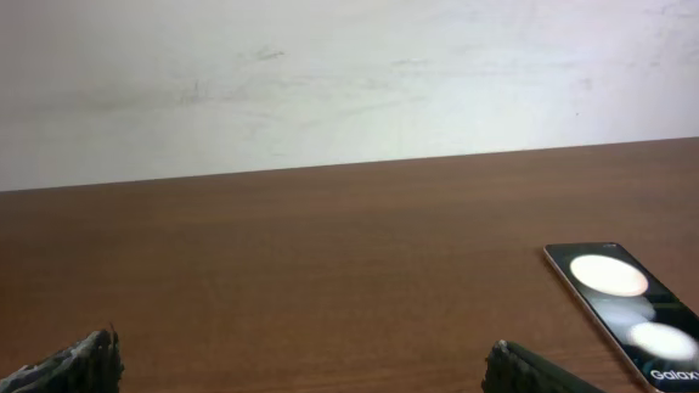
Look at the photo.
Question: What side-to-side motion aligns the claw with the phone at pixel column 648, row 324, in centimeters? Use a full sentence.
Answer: The sideways correction needed to align the end effector with the phone at pixel column 648, row 324 is 25.7 cm right.

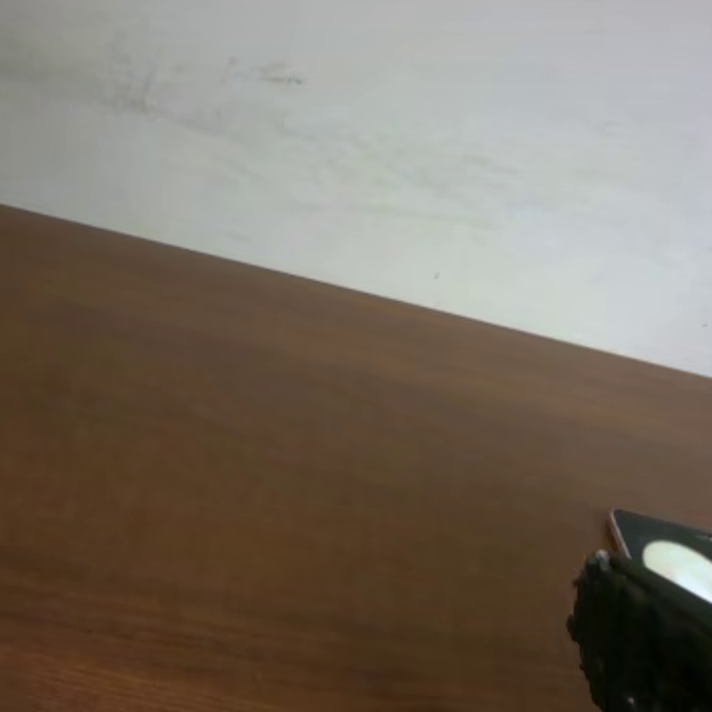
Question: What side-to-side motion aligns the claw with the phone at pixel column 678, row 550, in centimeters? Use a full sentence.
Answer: The sideways correction needed to align the end effector with the phone at pixel column 678, row 550 is 23.6 cm right.

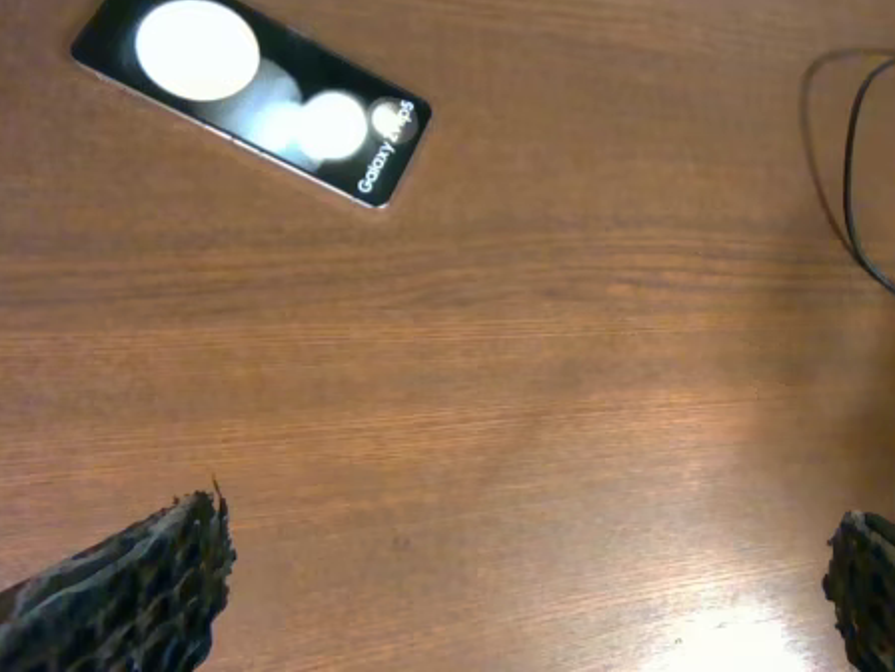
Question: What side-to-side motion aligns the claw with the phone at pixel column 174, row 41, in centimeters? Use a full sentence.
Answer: The sideways correction needed to align the end effector with the phone at pixel column 174, row 41 is 18.5 cm left.

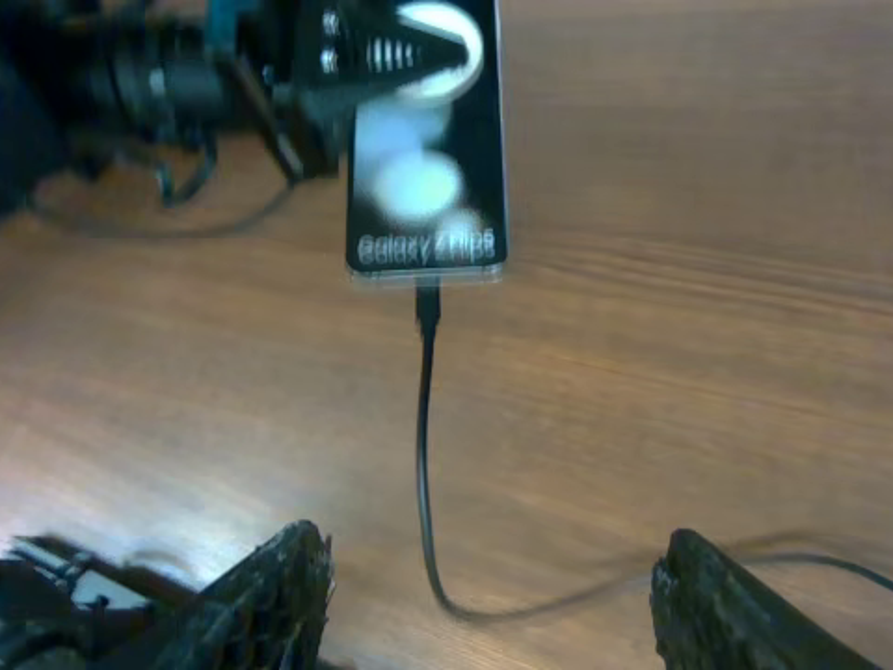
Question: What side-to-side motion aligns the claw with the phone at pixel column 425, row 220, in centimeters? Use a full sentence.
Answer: The sideways correction needed to align the end effector with the phone at pixel column 425, row 220 is 3.3 cm left.

